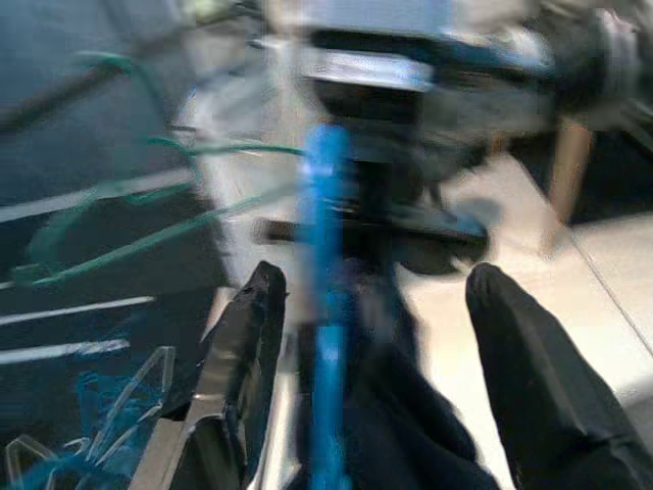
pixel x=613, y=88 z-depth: 26.1 cm.
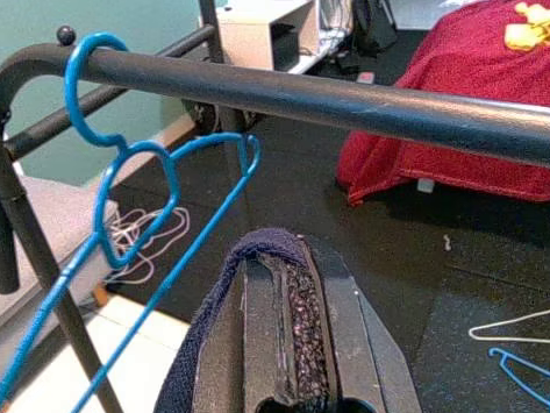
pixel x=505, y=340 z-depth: 111.4 cm.
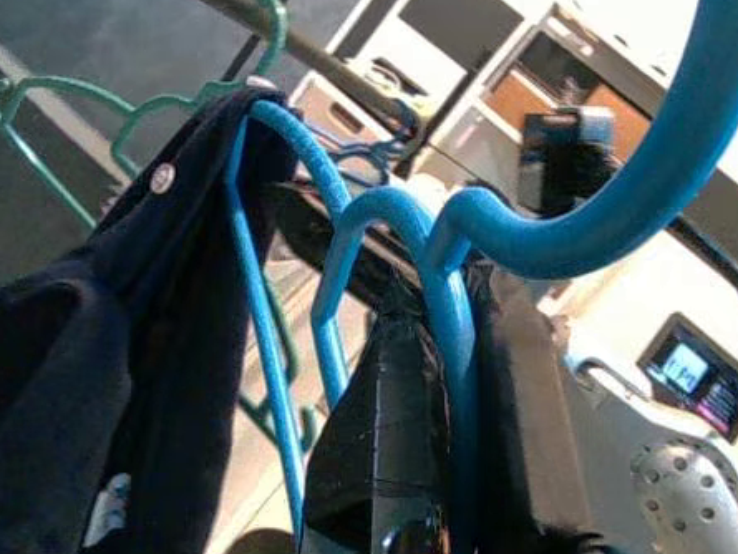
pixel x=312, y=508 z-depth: 7.0 cm.
